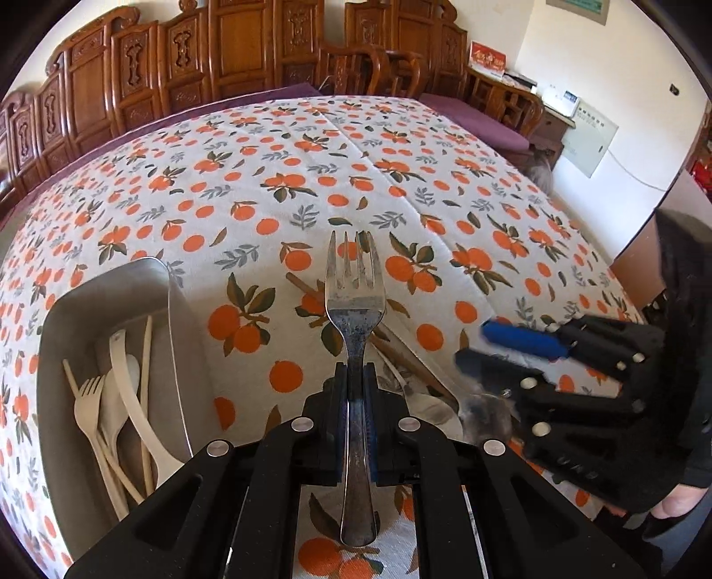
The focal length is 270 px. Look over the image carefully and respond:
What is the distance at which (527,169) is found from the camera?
995 mm

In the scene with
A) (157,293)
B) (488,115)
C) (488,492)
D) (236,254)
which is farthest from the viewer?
(488,115)

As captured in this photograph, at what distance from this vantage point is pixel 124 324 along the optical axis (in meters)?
0.15

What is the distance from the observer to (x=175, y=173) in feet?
0.89

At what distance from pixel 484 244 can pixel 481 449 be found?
0.23 m

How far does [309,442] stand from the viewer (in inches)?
2.93

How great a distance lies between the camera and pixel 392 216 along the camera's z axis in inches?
10.06

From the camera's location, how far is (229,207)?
0.785 ft

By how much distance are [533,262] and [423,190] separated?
0.15m

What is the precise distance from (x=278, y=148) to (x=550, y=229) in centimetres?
38.9

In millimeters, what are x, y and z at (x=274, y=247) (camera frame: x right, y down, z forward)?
(-67, -46, 216)

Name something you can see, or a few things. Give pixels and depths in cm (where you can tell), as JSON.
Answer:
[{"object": "counter", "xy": [399, 146], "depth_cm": 35.5}, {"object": "metal fork", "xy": [354, 294], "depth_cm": 13.4}, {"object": "grey bin", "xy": [110, 285]}]

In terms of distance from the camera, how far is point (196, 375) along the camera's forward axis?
128 mm

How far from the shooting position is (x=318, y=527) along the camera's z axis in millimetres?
113

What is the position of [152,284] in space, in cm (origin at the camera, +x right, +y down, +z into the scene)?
(-13.4, -1.2, 14.4)

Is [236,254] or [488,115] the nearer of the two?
[236,254]

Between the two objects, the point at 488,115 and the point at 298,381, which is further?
the point at 488,115

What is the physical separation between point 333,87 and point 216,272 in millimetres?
985
